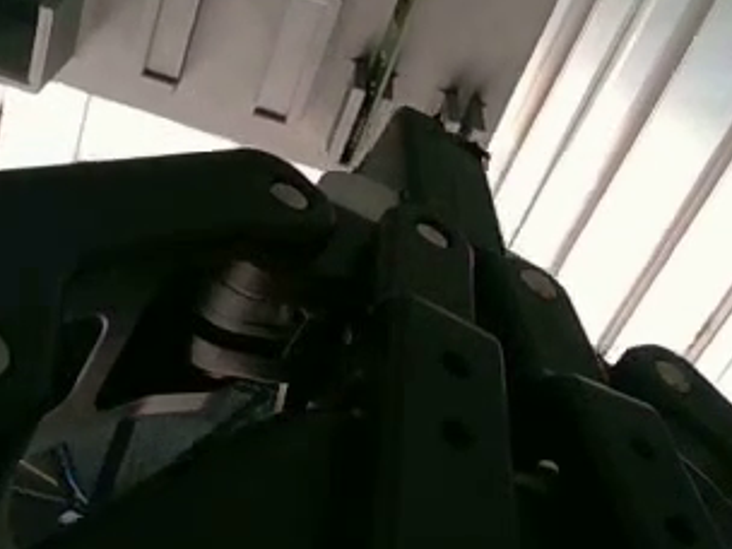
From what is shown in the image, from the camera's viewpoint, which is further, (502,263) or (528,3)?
(528,3)

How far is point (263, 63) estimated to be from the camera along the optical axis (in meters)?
0.35

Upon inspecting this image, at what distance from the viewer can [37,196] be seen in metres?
0.10

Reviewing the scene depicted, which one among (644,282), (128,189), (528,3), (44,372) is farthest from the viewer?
(644,282)

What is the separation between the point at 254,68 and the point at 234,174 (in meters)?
0.25

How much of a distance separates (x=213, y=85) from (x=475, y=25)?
0.330 feet

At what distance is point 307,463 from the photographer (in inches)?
3.38

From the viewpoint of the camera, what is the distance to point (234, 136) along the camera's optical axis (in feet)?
1.22

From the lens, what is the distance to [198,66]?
35.3 cm

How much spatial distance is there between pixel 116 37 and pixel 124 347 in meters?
0.27

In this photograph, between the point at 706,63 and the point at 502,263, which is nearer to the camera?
the point at 502,263

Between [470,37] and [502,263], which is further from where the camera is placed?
[470,37]

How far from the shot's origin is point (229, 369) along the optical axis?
0.372 ft

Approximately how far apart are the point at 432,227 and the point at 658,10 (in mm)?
253

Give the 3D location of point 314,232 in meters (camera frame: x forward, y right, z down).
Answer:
(0.115, -0.006, -0.005)

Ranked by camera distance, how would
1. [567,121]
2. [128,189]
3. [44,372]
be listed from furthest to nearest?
[567,121] > [128,189] > [44,372]

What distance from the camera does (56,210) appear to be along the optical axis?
0.309 ft

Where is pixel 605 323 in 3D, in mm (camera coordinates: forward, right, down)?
(425, 106, 22)

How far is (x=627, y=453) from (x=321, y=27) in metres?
0.26

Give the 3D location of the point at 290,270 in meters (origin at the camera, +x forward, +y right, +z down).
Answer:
(0.114, -0.009, -0.001)

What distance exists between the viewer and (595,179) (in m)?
0.38

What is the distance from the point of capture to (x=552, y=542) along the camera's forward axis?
9.3 centimetres

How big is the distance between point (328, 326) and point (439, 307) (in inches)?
0.59
